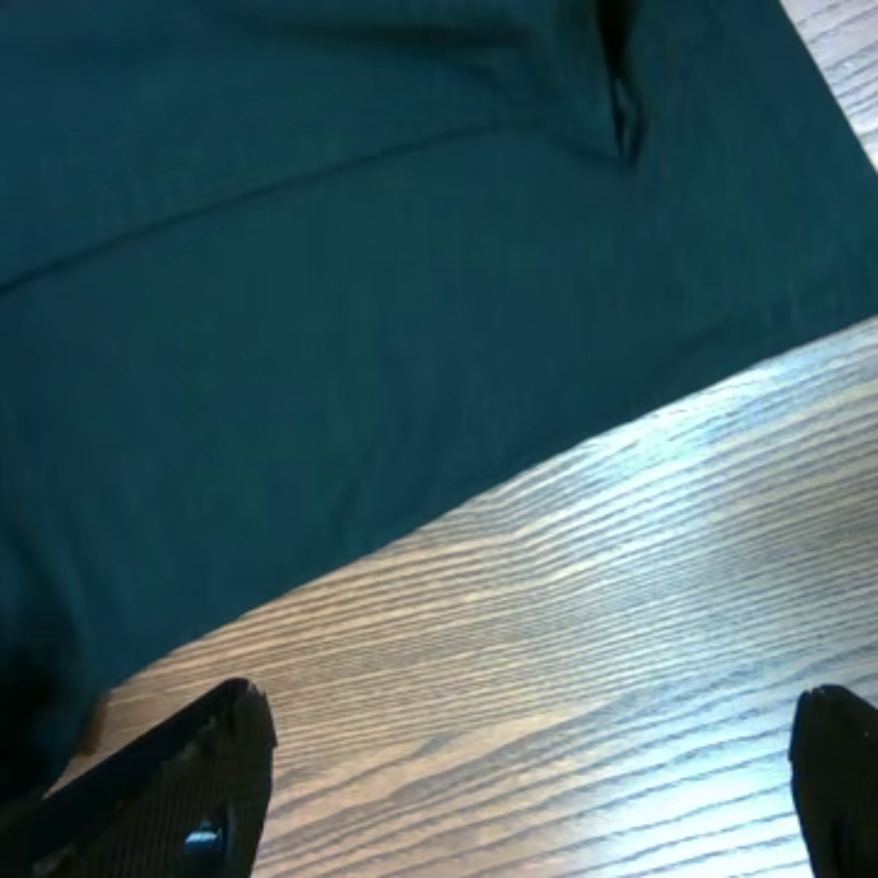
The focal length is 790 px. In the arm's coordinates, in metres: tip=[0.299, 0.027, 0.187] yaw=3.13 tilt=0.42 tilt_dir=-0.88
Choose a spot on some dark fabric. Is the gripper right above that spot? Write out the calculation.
Dark fabric: pixel (230, 267)
Where the gripper would land: (686, 476)
Error right in the image ≈ -0.191 m
Error up in the image ≈ 0.079 m
Image right, in the arm's axes = (cos(yaw), sin(yaw)) = (cos(3.13), sin(3.13)) = (-1.000, 0.012)
Image up, in the arm's axes = (-sin(yaw), cos(yaw)) = (-0.012, -1.000)
Move = error right · image right + error up · image up = -0.191 · (-1.000, 0.012) + 0.079 · (-0.012, -1.000) = (0.190, -0.081) m
Goal = tip + move = (0.299, 0.027) + (0.190, -0.081) = (0.489, -0.054) m
Length of the move = √(0.190² + (-0.081)²) = 0.207 m
Lined up (within 0.02 m)? 0.207 ≥ 0.02, so no
